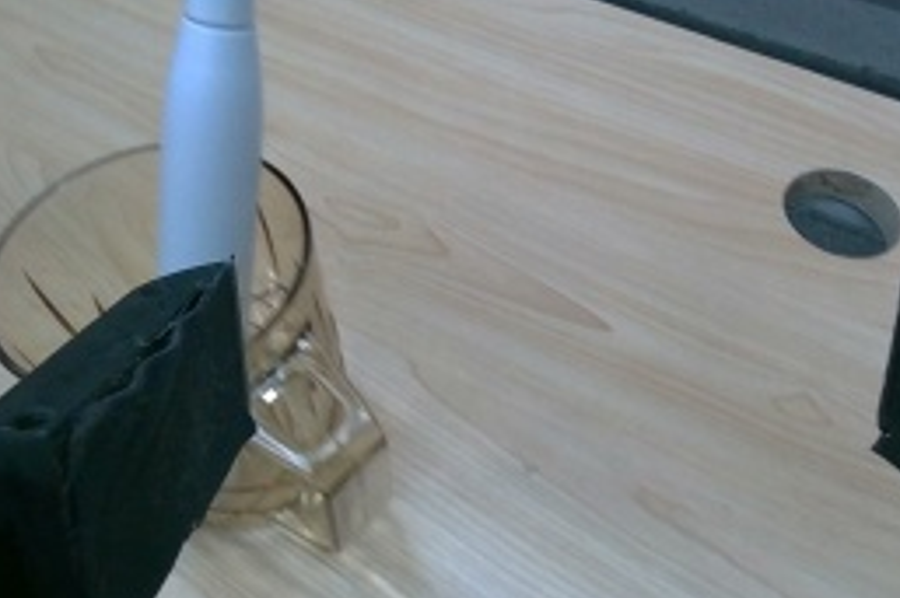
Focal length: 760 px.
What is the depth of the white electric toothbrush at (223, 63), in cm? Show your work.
Actual size ≈ 1.9 cm
Endpoints: (171, 61), (255, 65)
Size in pixels = √((255 − 171)² + (65 − 61)²) = 84 px
Depth = focal length × actual size ÷ size in pixels = 760 × 1.9 ÷ 84 = 17.2 cm
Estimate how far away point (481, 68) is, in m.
0.381
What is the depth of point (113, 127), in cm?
35.2
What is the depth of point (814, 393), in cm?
27.2
